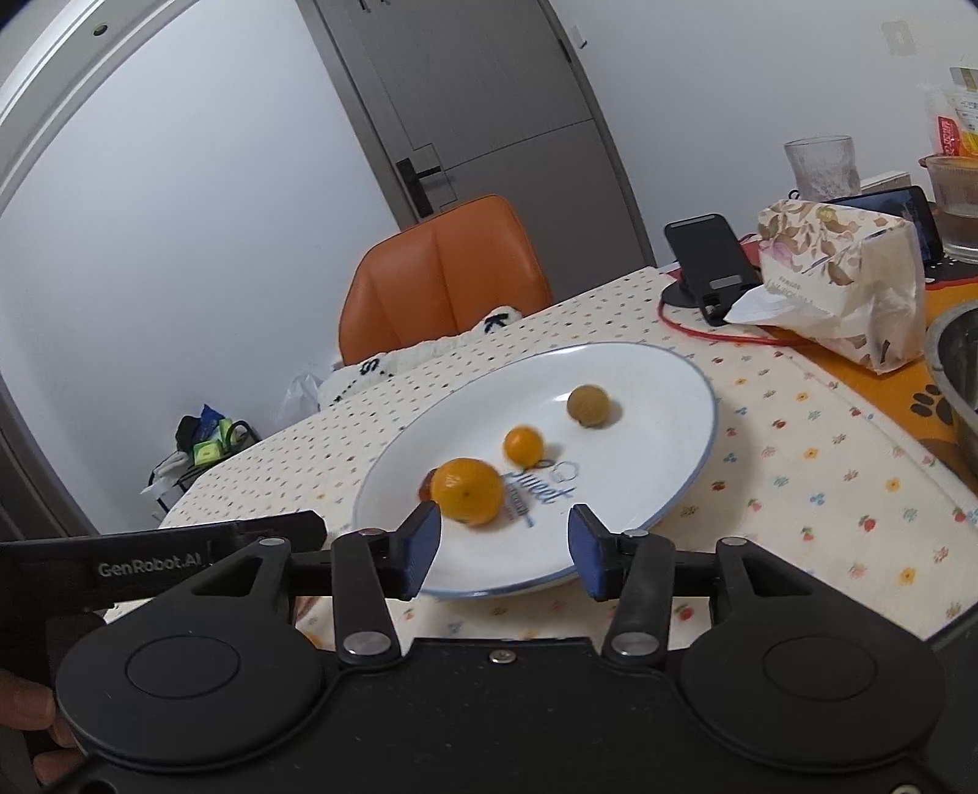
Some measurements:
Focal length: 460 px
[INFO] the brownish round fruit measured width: 29 millimeters
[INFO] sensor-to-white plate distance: 268 millimeters
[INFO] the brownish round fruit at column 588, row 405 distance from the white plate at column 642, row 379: 37 millimeters
